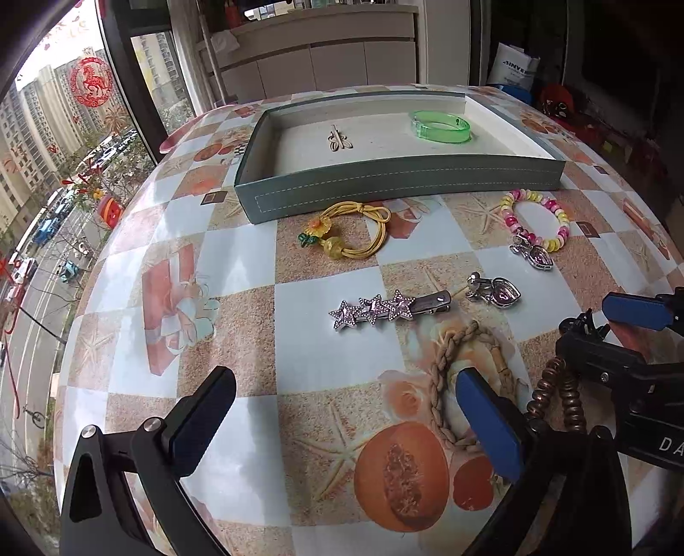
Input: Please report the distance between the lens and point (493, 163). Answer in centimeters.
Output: 16.4 cm
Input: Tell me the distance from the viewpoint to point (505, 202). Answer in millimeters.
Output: 170 mm
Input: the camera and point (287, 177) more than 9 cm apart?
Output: Yes
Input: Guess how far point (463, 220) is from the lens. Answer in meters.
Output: 0.171 m
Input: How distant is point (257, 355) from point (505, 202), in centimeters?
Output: 20.4 cm
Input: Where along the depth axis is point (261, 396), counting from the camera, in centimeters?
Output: 11.8 cm
